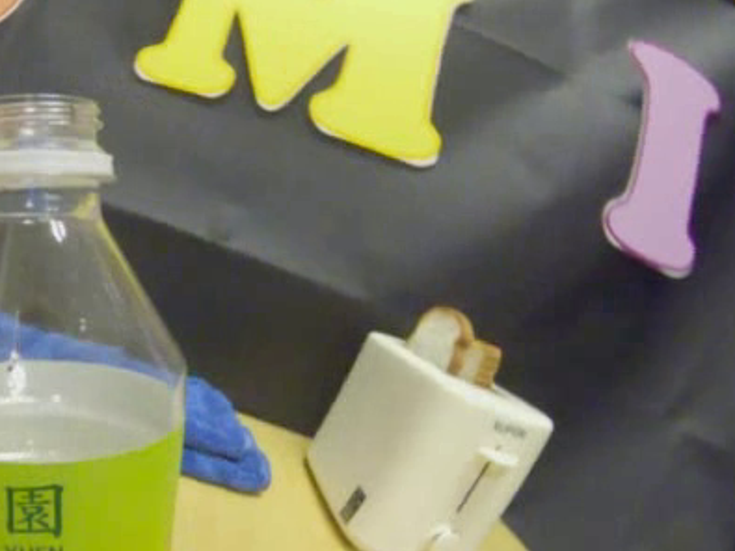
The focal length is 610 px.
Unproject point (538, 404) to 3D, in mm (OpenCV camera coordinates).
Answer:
(217, 158, 681)

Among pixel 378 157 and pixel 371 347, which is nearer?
pixel 371 347

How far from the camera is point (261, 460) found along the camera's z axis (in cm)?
46.7

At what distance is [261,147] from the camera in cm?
64.2

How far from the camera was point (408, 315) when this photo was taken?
2.139 ft

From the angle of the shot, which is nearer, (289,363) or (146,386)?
(146,386)

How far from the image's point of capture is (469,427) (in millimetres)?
417

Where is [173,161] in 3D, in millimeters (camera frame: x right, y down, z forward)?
(-206, -145, 625)

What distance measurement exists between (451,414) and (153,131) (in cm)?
46.2

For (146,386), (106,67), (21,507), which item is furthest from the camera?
(106,67)

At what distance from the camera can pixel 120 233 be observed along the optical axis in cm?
60.9

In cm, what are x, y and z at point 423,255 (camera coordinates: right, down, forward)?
(6.3, -2.4, 65.6)

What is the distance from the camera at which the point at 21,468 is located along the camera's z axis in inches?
2.95

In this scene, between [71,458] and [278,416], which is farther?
[278,416]

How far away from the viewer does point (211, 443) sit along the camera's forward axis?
45.0 centimetres

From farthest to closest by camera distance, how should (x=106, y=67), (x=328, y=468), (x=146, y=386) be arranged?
(x=106, y=67) → (x=328, y=468) → (x=146, y=386)

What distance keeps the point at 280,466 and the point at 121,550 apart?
0.479 m

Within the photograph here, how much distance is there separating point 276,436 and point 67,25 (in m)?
0.610

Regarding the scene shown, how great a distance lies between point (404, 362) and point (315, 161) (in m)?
0.279

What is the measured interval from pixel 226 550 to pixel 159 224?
401mm

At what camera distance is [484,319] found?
2.181 feet

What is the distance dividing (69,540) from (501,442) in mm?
383

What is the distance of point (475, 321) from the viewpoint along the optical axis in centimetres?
66.3
